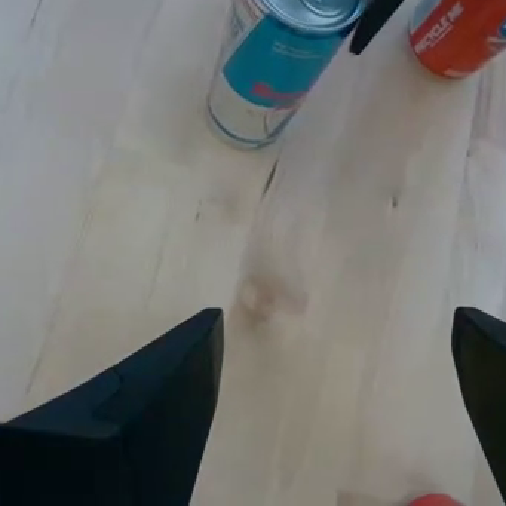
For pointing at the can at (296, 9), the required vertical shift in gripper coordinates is up.
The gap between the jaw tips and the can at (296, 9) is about 13.3 cm.
